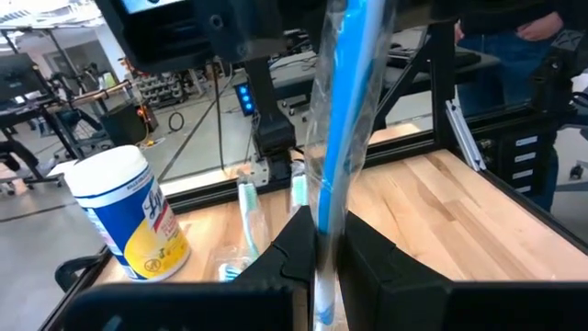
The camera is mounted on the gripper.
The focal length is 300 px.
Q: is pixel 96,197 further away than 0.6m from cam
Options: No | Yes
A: No
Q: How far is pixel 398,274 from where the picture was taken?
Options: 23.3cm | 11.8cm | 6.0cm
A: 6.0cm
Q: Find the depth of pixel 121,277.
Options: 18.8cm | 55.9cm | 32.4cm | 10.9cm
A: 55.9cm
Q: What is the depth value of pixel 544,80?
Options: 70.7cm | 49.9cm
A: 70.7cm
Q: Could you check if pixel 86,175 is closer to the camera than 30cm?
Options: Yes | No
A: No
